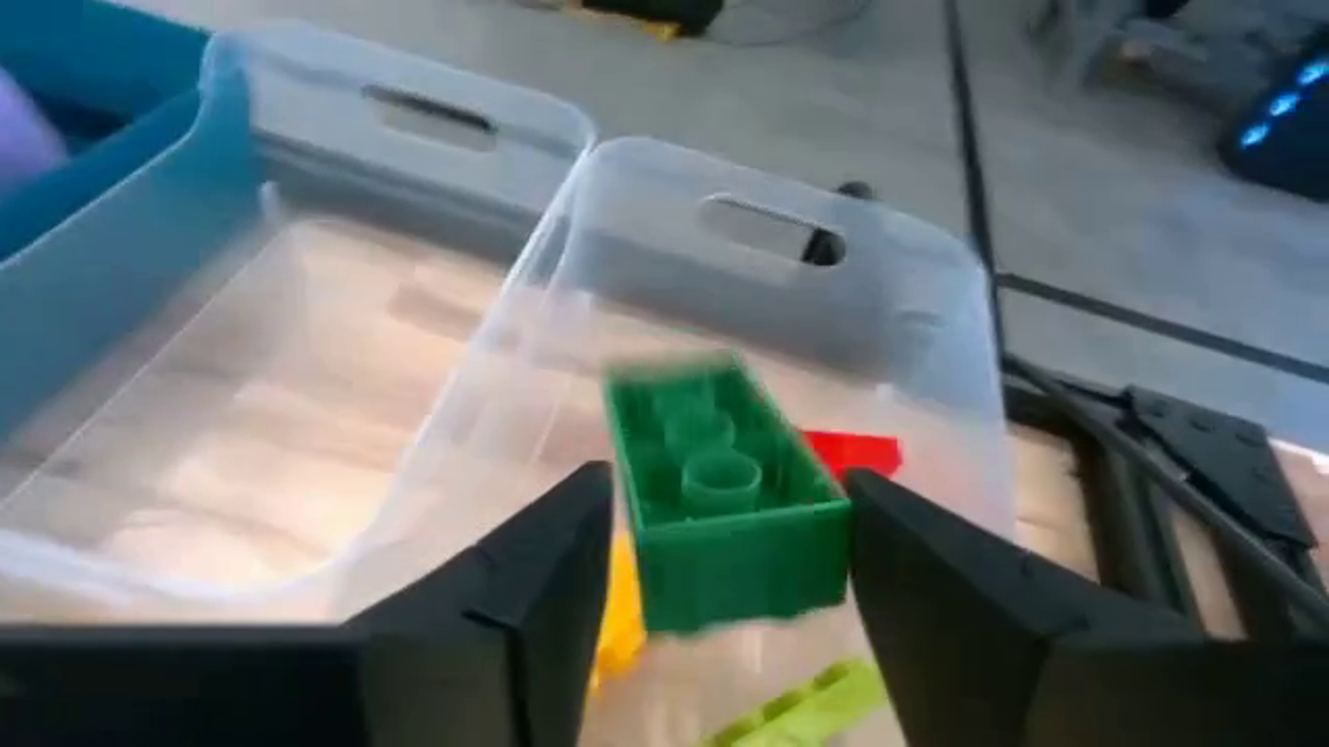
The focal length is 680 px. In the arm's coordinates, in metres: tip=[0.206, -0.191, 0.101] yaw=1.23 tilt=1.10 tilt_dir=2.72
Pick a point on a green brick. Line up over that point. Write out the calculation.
Green brick: at (721, 494)
Where the gripper would land: (730, 490)
Offset right in the image ≈ -0.004 m
Offset up in the image ≈ -0.007 m
Image right, in the arm's axes = (cos(yaw), sin(yaw)) = (cos(1.23), sin(1.23)) = (0.334, 0.942)
Image up, in the arm's axes = (-sin(yaw), cos(yaw)) = (-0.942, 0.334)
Move = offset right * image right + offset up * image up = -0.004 * (0.334, 0.942) + (-0.007) * (-0.942, 0.334) = (0.005, -0.006) m
Target = tip + move = (0.206, -0.191) + (0.005, -0.006) = (0.211, -0.197) m
Length of the move = sqrt(0.005^2 + (-0.006)^2) = 0.008 m
Lined up before the move (within 0.02 m)? 0.008 < 0.02, so yes
